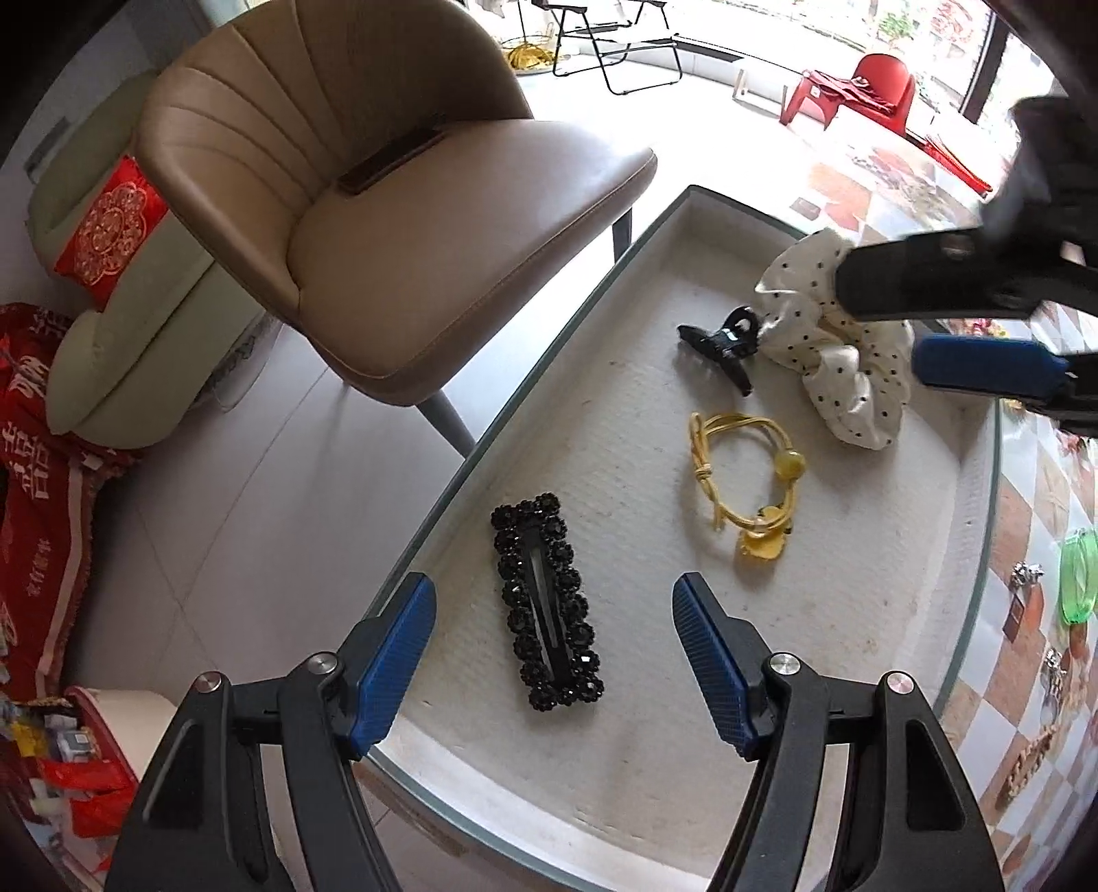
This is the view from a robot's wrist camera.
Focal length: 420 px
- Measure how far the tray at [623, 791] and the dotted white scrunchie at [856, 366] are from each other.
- The distance is about 200 mm.
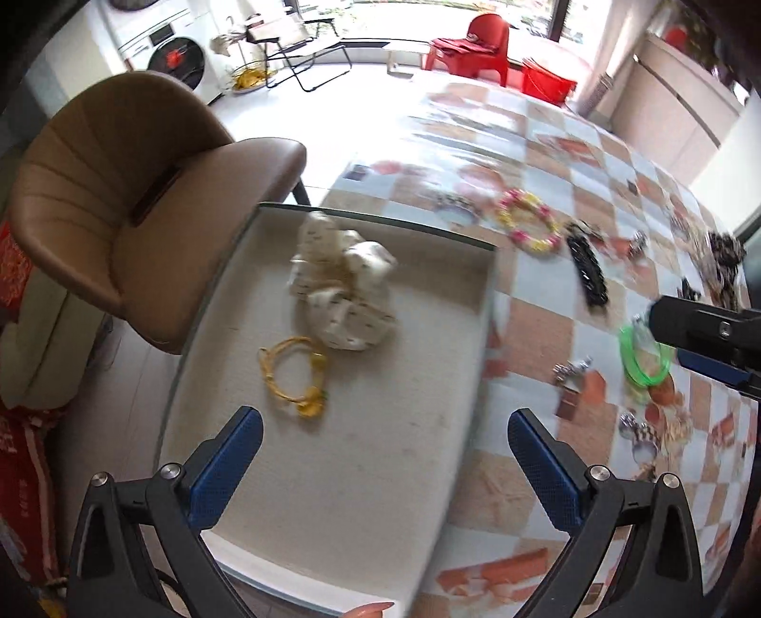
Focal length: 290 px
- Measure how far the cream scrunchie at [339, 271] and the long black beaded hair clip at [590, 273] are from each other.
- The distance is about 237 mm.
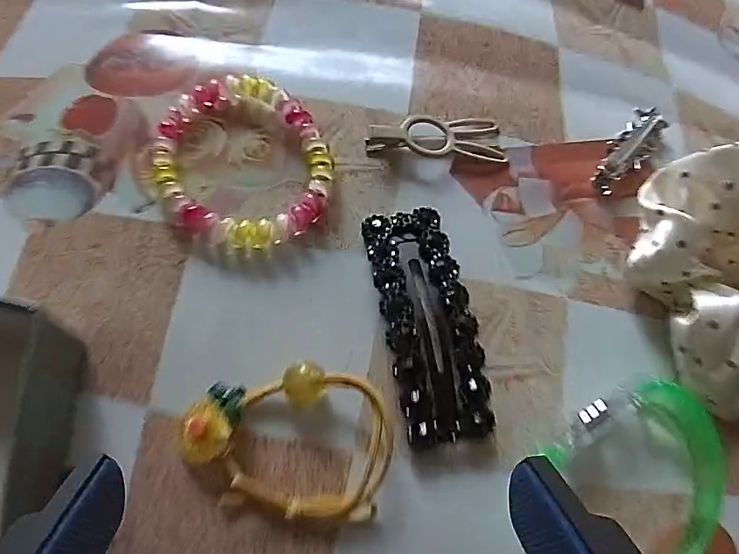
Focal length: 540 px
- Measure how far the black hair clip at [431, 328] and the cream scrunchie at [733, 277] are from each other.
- The distance is about 118 mm.
